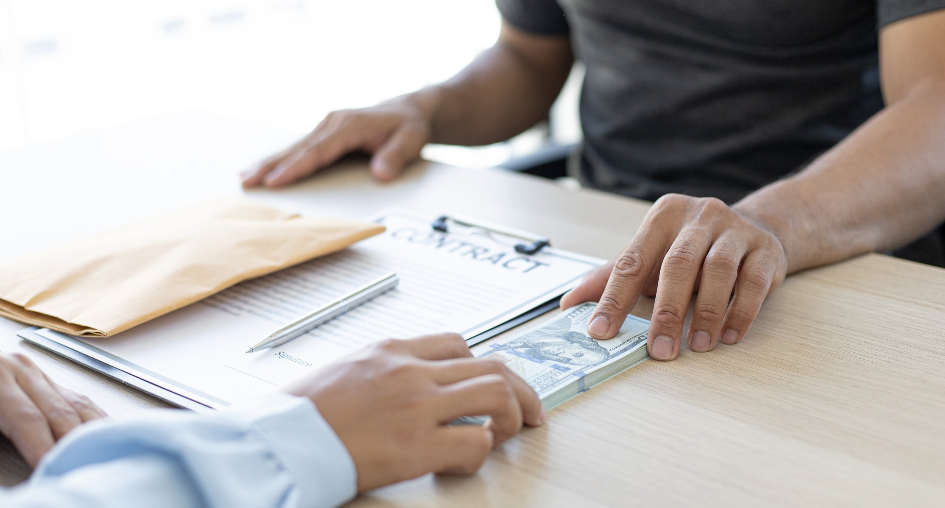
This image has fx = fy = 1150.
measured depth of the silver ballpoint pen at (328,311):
27.4 inches.
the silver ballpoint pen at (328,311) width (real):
0.4 inches.
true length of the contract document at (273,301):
14.0 inches.
